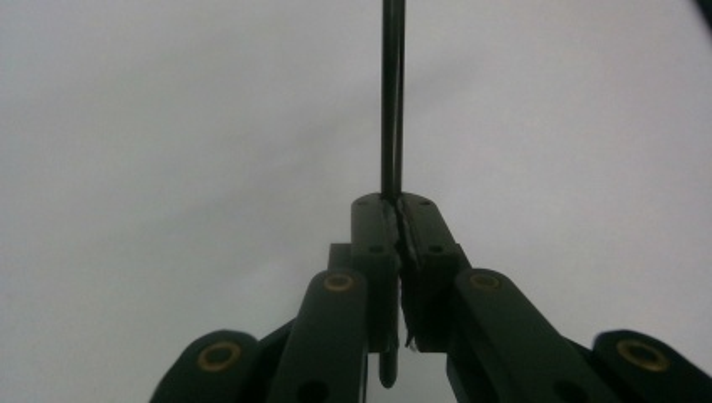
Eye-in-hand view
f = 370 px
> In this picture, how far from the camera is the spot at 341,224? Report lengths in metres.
0.152 m
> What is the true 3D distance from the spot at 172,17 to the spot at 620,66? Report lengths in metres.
0.237 m
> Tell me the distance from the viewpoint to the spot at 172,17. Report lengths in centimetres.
16.3 cm
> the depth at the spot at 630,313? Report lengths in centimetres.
16.5 cm
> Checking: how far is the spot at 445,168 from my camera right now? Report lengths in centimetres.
16.7 cm
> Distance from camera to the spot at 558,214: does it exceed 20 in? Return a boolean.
false
